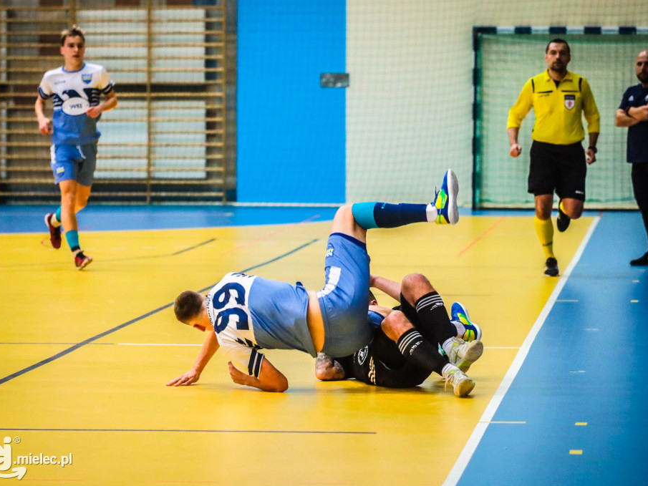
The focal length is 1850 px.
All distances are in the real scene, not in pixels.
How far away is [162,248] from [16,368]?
434 inches

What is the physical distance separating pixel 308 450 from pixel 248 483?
2.43ft

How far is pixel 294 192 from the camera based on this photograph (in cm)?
3412

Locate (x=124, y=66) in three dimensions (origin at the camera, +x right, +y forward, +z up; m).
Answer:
(-3.72, 34.42, 3.28)

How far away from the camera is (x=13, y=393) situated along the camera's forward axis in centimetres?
878

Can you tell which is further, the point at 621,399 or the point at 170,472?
the point at 621,399

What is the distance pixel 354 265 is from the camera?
8563 mm

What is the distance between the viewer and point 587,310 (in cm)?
1291

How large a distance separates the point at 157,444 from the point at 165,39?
27676 millimetres

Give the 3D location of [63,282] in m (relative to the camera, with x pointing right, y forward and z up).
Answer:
(-2.25, 15.95, -0.34)

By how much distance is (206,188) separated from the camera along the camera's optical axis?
3493cm

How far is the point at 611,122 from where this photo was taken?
3172cm

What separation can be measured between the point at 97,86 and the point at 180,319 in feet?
33.2

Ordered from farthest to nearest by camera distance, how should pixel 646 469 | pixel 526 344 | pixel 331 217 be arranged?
1. pixel 331 217
2. pixel 526 344
3. pixel 646 469

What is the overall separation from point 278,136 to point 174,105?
2.10m

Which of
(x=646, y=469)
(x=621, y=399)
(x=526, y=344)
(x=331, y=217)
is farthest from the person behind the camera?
(x=331, y=217)

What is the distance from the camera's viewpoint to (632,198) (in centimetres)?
3205

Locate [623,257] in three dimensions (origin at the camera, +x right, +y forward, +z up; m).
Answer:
(3.07, 19.00, -0.15)

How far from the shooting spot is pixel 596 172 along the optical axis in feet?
105

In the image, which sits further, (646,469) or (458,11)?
(458,11)

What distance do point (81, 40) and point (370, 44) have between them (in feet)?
51.9

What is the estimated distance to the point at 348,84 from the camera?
33565 mm

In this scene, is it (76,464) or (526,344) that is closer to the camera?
(76,464)
